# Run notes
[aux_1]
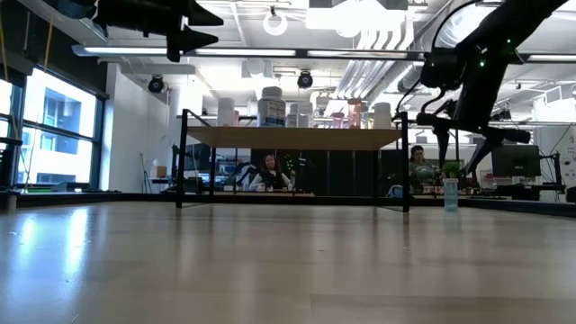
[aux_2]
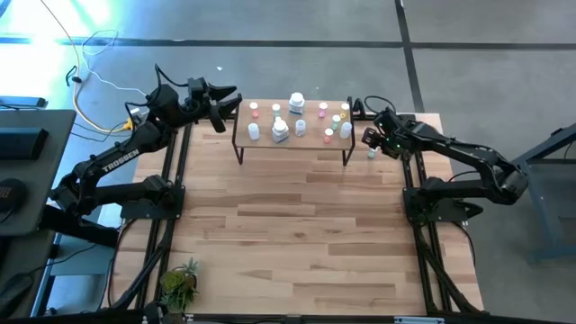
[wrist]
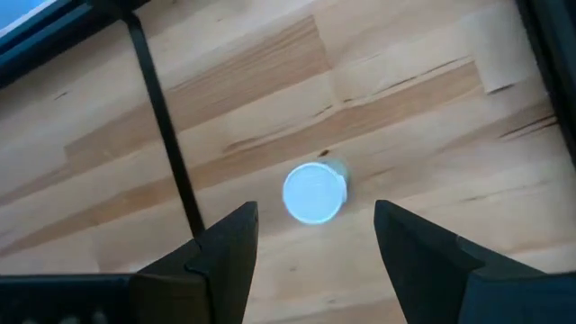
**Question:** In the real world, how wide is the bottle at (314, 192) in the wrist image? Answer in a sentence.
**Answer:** The width of the bottle at (314, 192) in the wrist image is 2.9 cm.

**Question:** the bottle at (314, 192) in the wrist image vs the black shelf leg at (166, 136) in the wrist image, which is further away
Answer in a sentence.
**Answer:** Of the bottle at (314, 192) in the wrist image and the black shelf leg at (166, 136) in the wrist image, the one farther from the camera is the black shelf leg.

